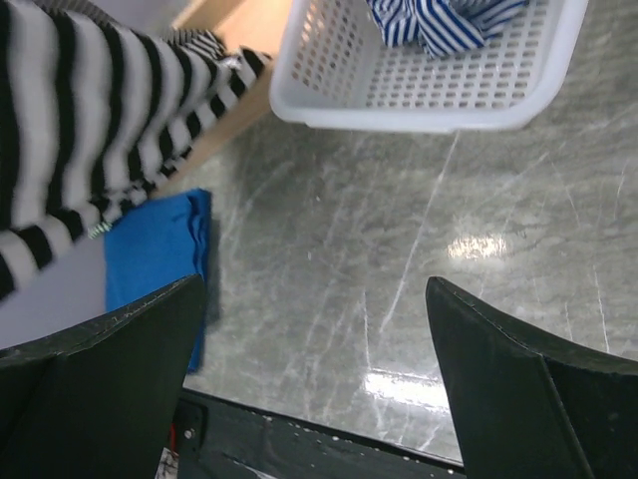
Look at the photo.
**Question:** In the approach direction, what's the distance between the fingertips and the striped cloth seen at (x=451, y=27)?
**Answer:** 28.4 centimeters

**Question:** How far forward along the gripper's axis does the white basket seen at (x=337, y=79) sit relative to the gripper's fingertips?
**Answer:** 32.9 centimeters

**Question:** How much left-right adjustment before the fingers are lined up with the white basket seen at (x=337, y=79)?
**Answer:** right: 1.4 centimeters

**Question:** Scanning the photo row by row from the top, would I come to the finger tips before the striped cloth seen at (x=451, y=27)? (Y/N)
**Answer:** N

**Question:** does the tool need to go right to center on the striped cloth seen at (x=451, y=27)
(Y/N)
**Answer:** Y

